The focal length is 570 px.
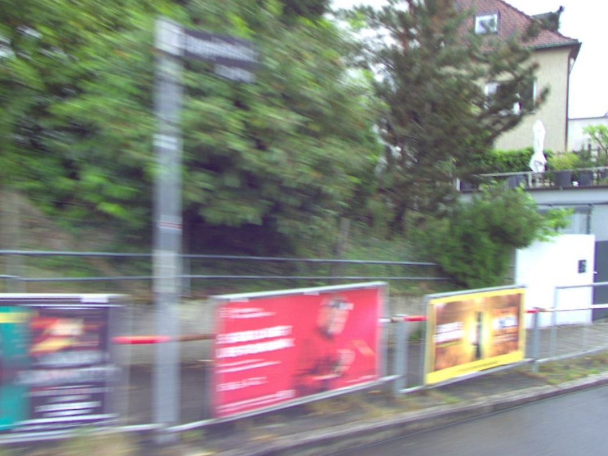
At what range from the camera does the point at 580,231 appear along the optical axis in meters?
12.3

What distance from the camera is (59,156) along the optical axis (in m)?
6.95

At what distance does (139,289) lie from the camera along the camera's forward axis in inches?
234

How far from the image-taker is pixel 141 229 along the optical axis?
6051 millimetres

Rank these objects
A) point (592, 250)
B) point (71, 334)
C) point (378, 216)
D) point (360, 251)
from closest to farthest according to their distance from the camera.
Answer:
point (71, 334)
point (360, 251)
point (378, 216)
point (592, 250)

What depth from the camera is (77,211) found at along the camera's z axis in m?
6.66

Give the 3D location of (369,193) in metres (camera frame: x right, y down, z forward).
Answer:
(1.05, -0.54, 9.59)

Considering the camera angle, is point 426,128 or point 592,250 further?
point 592,250

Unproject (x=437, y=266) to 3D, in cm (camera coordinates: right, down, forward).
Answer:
(215, 60, 962)

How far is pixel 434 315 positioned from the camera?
5.82 meters

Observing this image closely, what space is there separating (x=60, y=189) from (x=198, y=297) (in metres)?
2.28

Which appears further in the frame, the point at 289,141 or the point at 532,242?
the point at 532,242

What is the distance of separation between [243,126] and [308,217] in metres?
1.94

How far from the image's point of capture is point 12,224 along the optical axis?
518cm

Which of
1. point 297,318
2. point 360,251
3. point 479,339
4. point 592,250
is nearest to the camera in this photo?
point 297,318

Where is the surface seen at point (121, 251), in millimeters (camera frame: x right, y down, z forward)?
(-1973, 239, 5941)

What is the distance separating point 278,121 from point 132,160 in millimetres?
1477

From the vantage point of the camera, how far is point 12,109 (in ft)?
21.5

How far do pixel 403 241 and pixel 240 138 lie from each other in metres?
5.43

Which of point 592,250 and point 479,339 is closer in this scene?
point 479,339

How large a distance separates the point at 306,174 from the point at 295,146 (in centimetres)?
33

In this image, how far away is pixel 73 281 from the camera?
18.5 feet

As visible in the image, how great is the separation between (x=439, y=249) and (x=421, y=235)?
37cm
